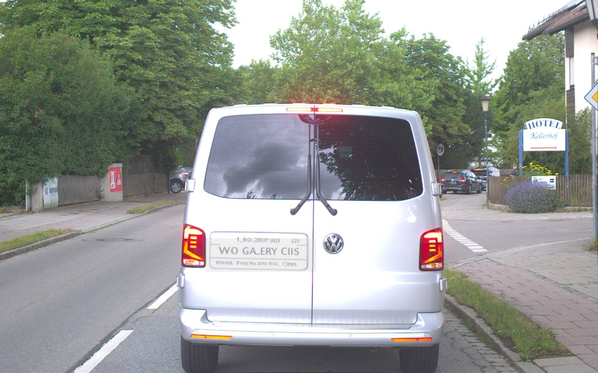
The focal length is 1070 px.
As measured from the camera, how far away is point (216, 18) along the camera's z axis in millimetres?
49286

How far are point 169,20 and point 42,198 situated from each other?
14064 millimetres

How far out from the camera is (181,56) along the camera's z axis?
46438 millimetres

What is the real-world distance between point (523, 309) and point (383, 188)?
12.4 ft

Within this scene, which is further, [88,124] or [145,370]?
[88,124]

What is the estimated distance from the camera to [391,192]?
22.7ft

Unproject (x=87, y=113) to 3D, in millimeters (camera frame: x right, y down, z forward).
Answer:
(-6922, -2275, 35321)

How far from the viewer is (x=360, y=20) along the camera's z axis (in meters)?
78.2

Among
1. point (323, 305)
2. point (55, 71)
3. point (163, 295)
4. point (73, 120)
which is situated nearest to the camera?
point (323, 305)

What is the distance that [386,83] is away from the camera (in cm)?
7729

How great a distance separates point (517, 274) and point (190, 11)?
34236 mm

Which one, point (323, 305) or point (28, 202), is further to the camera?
point (28, 202)

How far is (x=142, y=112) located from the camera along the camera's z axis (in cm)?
4458

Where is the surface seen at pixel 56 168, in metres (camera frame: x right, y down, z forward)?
(-7.59, -0.47, 33.64)

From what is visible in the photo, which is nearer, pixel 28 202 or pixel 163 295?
pixel 163 295

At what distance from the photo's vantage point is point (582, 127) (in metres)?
40.8

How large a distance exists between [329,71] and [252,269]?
72.0 m

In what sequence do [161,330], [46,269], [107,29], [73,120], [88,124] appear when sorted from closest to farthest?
[161,330], [46,269], [73,120], [88,124], [107,29]

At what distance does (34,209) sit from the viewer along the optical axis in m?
33.3

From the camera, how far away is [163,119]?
47.7 metres

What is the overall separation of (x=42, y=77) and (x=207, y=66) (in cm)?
1461

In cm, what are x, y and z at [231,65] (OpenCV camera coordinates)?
(-290, -513, 4705)

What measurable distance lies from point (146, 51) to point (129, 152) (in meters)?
4.28
